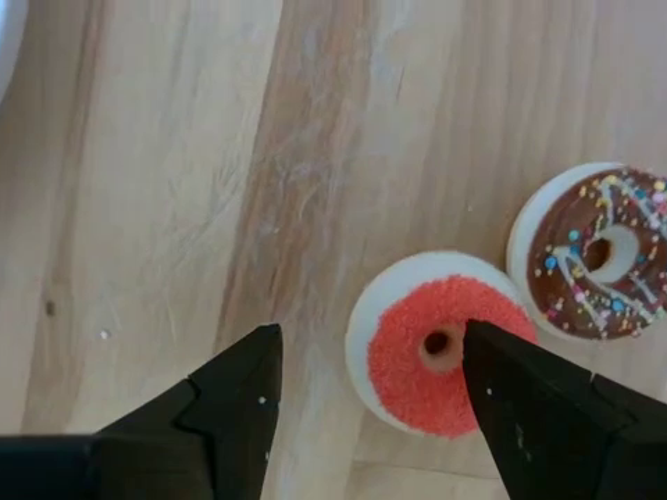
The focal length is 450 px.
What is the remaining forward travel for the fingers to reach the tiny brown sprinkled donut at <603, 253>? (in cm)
2.1
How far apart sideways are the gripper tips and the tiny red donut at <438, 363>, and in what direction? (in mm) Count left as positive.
-18
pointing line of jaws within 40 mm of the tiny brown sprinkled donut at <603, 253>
No
